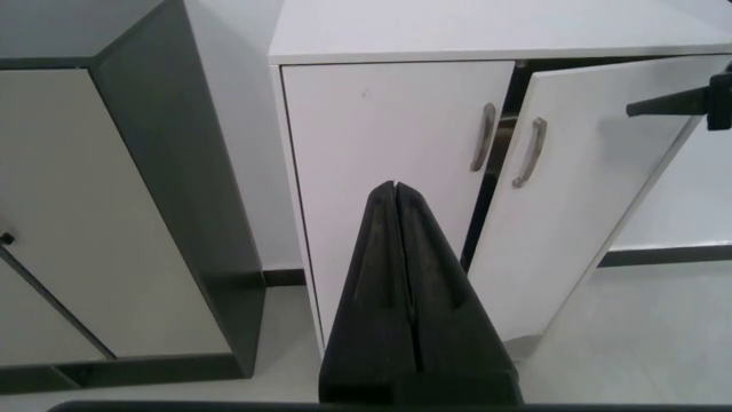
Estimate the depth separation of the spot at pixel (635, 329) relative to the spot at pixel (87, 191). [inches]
Roughly 17.9 in.

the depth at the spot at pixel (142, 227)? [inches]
Roughly 19.5 in.

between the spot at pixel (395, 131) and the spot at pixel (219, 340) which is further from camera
The spot at pixel (219, 340).

